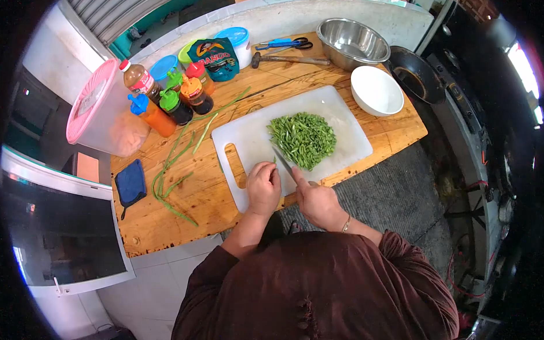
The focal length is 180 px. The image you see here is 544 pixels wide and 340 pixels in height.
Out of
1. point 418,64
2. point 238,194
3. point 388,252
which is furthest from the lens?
point 418,64

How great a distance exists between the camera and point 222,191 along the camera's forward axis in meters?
0.46

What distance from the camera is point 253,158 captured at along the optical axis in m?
0.46

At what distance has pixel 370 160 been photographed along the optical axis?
1.458ft

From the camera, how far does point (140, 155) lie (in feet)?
1.64

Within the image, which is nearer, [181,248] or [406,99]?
[406,99]

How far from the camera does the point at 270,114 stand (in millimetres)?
485

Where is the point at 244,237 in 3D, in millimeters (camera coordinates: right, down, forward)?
(-60, 146, 362)

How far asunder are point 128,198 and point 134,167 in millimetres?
109

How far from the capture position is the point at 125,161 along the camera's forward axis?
49.3 cm

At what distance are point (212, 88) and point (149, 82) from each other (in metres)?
0.21

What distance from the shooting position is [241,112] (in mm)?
508

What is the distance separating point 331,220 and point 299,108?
1.046 feet

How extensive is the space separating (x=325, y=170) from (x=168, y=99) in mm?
463

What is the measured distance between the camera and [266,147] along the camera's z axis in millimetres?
463

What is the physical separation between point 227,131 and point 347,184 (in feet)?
3.42

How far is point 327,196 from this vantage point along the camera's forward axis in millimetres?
355

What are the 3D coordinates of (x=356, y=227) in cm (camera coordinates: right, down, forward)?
(17.1, 11.6, 31.9)

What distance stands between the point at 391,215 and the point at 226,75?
4.819 ft

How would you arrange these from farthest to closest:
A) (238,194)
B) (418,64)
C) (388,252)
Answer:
(418,64) → (238,194) → (388,252)

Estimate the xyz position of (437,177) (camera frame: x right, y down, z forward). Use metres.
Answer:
(1.709, 0.088, 1.238)

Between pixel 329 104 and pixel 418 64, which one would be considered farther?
pixel 418 64

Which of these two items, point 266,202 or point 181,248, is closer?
point 266,202
